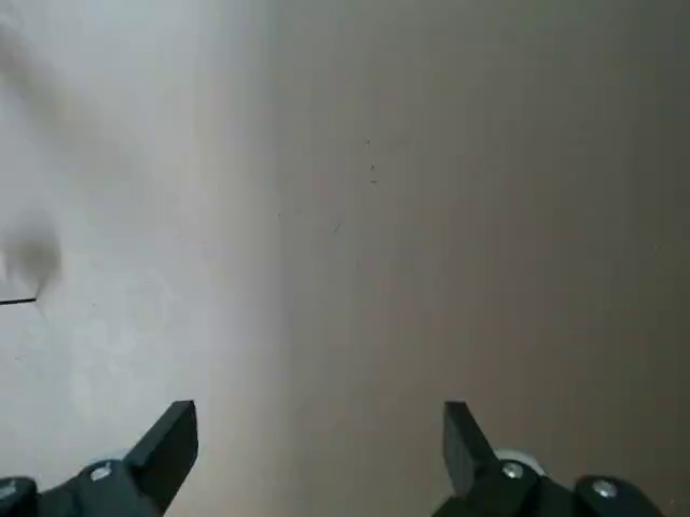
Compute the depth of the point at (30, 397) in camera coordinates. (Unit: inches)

25.1in

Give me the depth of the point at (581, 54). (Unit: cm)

56.5cm

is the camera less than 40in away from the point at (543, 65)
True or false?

true

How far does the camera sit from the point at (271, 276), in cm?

60.7cm

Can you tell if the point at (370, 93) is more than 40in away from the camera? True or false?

false

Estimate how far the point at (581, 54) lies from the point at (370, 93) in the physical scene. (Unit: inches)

11.5in

